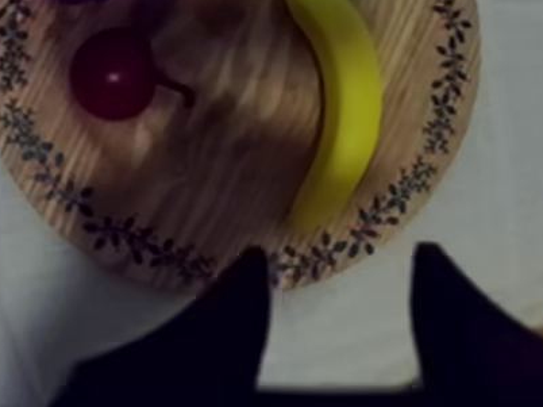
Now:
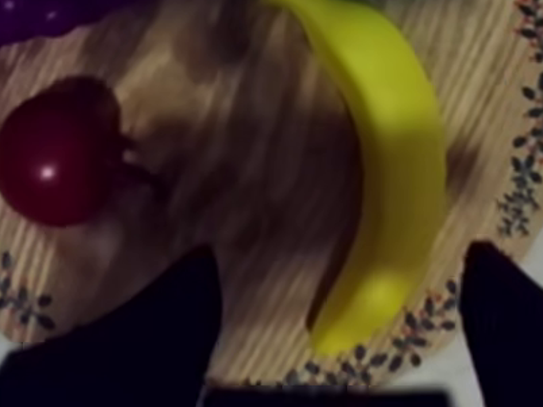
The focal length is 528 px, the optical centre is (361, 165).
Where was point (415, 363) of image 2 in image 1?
[369, 251]
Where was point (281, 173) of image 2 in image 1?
[267, 100]
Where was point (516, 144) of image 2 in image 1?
[434, 85]
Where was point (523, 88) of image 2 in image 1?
[437, 47]
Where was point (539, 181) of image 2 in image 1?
[454, 113]
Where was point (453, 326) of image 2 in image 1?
[396, 222]
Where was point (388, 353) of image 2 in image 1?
[347, 241]
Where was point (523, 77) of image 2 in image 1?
[437, 39]
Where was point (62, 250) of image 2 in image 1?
[106, 151]
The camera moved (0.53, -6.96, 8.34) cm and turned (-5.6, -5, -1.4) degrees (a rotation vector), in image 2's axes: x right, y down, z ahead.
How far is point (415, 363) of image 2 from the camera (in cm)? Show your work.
Same point in image 1: (369, 251)
Lens distortion: too large to triangulate
Estimated depth ~ 22.9 cm
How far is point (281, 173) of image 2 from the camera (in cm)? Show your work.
Same point in image 1: (267, 100)
Lens distortion: small
Without the rotation = (267, 100) rotated by (5.6, 5, 1.4) degrees = (315, 46)
Disparity in y = 46 - 173 = -127 px
Pixels from centre = 46 - 165 = -119 px
Depth = (focal length * move down - pixels from centre * move ahead) / disparity = (528 * (-6.96) - (-119) * 8.34) / (-127) = (-3674.88 - (-992.46)) / (-127) = -2682.42 / (-127) = 21.1 cm
